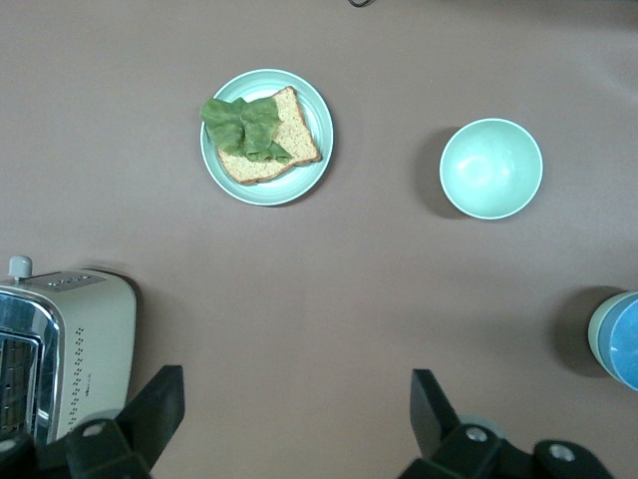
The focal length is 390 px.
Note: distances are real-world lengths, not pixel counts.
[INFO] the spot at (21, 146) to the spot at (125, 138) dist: 18 centimeters.
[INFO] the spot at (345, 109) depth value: 58 centimeters.
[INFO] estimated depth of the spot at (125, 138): 62 centimeters.
